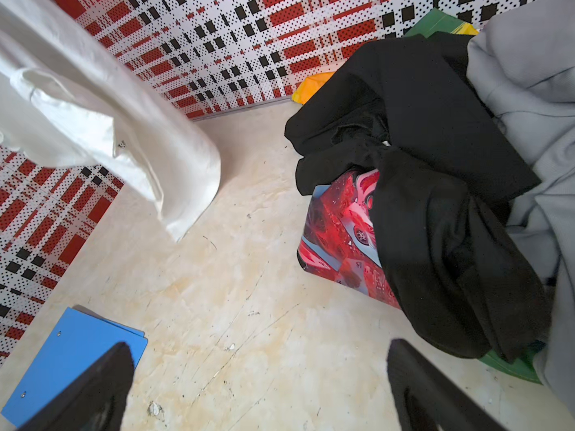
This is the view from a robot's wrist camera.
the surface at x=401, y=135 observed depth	10.6 in
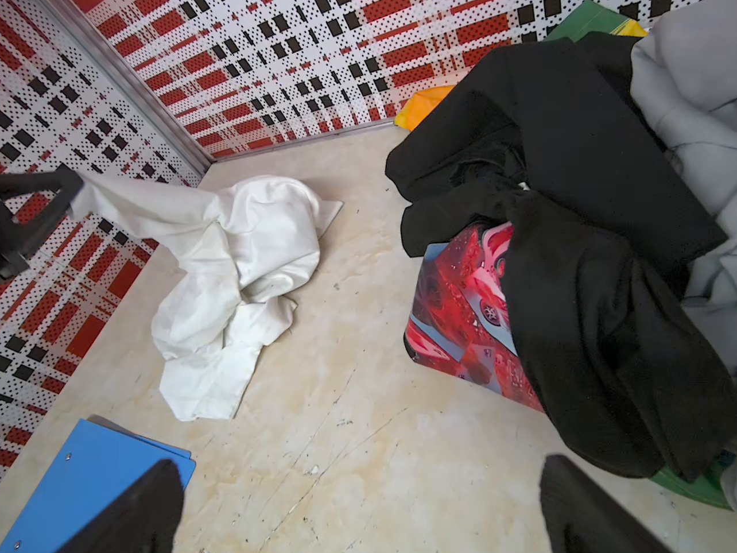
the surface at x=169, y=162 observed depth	32.6 in
